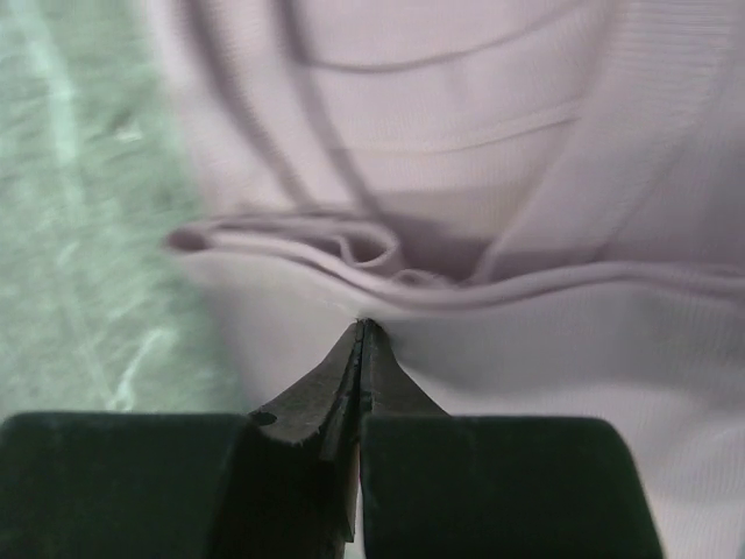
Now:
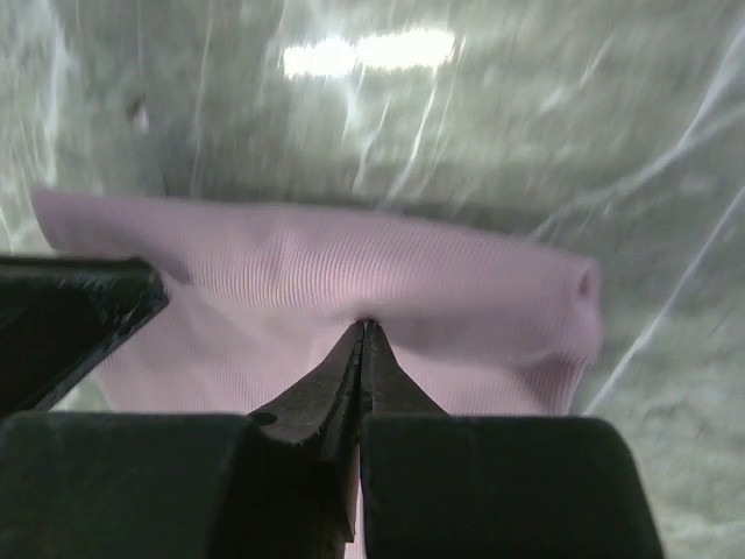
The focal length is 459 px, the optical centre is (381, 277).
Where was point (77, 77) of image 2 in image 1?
[77, 104]
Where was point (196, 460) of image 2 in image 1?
on the gripper
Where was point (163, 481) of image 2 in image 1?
on the gripper
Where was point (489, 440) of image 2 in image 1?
on the gripper
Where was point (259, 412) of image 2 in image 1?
on the gripper
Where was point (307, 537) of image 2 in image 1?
on the gripper
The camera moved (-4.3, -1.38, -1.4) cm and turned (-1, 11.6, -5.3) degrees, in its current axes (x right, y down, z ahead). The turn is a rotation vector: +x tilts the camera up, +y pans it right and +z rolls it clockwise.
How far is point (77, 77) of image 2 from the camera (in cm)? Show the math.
Match in image 1: (77, 104)
Lens distortion: small
Without the rotation = (77, 104) rotated by (1, -11.6, 5.3) degrees = (-60, 26)
Parallax in x = -60 - 77 = -137 px
Pixels from centre = -60 - 381 = -441 px
Depth = (focal length * move right - pixels from centre * move ahead) / parallax = (459 * (-4.3) - (-441) * (-1.4)) / (-137) = (-1973.7 - 617.4) / (-137) = -2591.1 / (-137) = 18.9 cm
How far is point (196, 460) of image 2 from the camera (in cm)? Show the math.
Match in image 1: it moves with the camera, so can't triangulate
Depth by eye ≈ 3.2 cm
